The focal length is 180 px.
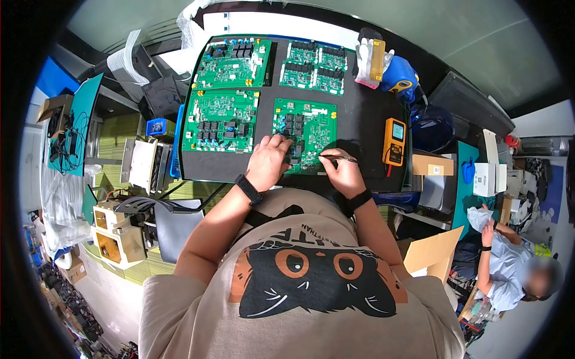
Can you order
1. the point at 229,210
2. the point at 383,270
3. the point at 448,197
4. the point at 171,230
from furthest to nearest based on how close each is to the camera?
the point at 448,197
the point at 171,230
the point at 229,210
the point at 383,270

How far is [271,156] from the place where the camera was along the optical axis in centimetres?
37.0

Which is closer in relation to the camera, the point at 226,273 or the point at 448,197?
the point at 226,273

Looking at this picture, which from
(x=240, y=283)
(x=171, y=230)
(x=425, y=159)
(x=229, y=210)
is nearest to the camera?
(x=240, y=283)

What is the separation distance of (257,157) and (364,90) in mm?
394

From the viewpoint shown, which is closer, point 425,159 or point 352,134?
point 352,134

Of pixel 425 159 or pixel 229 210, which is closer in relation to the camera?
pixel 229 210

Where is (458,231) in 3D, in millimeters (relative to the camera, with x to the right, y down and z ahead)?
(726, 225, 586)

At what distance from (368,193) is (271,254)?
280 millimetres

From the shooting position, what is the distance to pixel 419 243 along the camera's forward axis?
1.799 ft

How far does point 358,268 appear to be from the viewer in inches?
7.82

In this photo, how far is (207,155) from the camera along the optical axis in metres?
0.43

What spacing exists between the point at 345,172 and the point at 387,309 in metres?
0.29

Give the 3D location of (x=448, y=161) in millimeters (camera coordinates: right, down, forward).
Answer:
(713, -98, 671)

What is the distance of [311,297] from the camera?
0.17m

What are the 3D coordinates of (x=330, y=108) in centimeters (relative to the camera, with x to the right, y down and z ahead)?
(8.4, -20.7, 48.1)

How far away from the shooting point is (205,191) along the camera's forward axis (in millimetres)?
1186

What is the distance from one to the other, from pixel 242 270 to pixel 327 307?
0.335 ft

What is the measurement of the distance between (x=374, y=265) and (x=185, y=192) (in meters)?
1.39

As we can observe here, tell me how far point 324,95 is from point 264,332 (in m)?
0.54

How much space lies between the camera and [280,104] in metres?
0.46

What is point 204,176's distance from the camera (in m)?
0.44

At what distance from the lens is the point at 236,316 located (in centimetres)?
13.7
